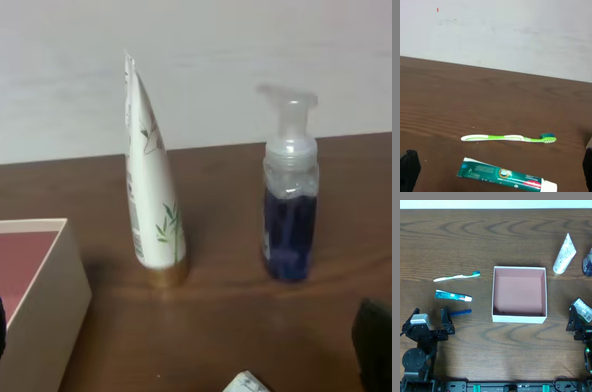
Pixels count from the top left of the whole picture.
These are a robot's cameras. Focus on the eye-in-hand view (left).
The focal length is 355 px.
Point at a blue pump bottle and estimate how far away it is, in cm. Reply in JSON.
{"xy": [286, 190], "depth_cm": 28.4}
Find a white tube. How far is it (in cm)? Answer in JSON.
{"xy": [150, 178], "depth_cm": 28.8}
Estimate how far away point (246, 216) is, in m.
0.428
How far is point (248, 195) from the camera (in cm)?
46.9
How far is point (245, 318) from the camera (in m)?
0.300
